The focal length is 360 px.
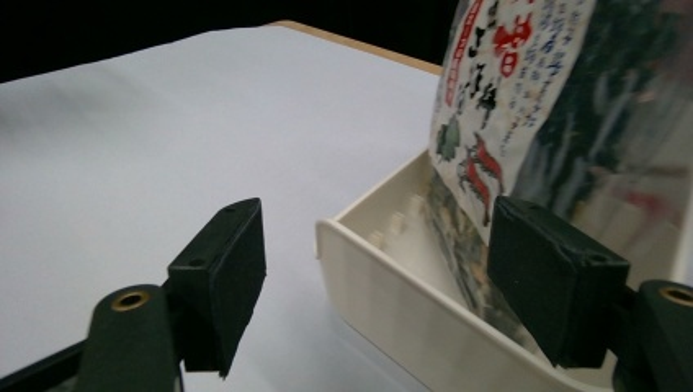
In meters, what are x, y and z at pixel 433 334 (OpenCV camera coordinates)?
(0.038, 0.060, 0.153)

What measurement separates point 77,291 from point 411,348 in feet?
0.72

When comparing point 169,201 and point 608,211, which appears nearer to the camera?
point 608,211

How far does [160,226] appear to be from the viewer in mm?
278

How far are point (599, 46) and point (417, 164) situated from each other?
0.14 m

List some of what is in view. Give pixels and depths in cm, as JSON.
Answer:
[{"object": "tray wall", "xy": [393, 307], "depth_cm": 16.5}, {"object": "bag", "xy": [522, 98], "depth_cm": 14.6}]

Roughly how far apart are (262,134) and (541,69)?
0.961ft

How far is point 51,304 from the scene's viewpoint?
0.745 feet

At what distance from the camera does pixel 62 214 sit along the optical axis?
11.39 inches

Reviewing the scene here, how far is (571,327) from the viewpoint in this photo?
0.07 meters

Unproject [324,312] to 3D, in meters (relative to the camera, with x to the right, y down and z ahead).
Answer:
(-0.013, 0.072, 0.220)

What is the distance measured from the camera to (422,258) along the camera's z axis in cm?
24.7

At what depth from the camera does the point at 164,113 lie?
16.29 inches

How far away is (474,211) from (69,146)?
15.74 inches

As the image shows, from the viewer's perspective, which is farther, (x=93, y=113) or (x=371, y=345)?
(x=93, y=113)

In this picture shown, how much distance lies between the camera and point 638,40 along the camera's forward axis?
0.11m

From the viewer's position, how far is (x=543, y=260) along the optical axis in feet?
0.25
